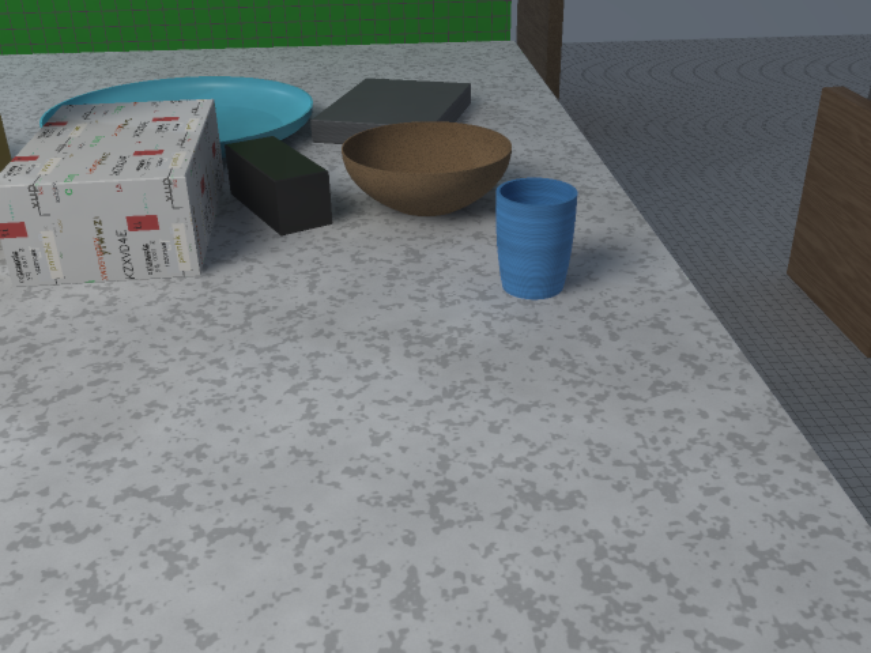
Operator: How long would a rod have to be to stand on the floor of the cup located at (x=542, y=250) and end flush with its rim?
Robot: approx. 6.1 cm
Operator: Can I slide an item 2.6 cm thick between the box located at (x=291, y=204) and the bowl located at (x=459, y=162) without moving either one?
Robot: no
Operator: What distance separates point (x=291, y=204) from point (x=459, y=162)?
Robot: approx. 16.0 cm
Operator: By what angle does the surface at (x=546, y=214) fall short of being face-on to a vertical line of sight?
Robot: approx. 90 degrees
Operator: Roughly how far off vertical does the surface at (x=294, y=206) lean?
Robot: approx. 0 degrees
